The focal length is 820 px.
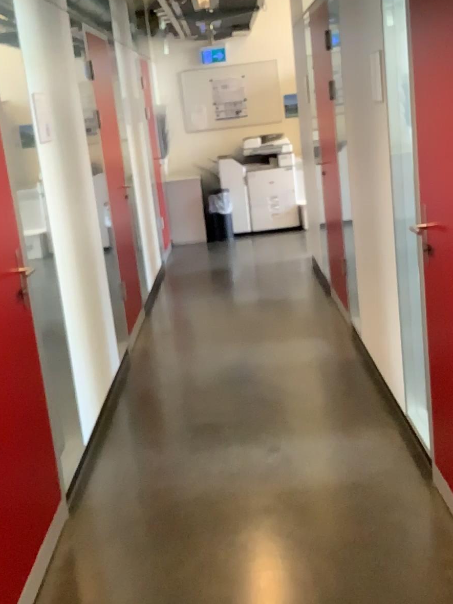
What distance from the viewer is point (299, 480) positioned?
3472 mm

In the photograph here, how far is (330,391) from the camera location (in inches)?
175

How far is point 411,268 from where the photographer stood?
340cm

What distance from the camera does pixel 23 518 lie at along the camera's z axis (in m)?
2.86

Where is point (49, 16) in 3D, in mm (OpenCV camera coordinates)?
(-852, -1383, 3945)

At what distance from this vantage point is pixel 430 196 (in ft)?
9.08

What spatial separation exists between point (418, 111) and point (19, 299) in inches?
61.0

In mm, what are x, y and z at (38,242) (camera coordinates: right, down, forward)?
(-829, -263, 3611)

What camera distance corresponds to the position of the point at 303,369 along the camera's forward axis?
4.86 metres

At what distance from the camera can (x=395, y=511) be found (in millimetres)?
3124

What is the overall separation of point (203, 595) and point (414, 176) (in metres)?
1.61

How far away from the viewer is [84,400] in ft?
13.4

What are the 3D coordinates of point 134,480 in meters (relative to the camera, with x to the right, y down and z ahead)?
(-0.41, 0.79, 3.64)

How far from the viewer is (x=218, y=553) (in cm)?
298
